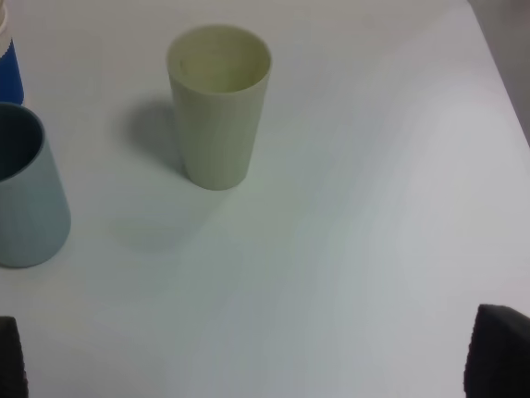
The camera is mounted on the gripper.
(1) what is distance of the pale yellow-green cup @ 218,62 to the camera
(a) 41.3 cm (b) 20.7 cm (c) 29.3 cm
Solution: (a)
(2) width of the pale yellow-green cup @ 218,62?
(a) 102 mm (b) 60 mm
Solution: (b)
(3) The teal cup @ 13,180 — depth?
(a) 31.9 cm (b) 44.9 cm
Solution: (a)
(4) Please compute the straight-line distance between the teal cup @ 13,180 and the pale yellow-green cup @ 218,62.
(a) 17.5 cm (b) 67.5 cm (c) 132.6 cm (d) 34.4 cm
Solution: (a)
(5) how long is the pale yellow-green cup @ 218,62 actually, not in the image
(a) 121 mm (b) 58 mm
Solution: (a)
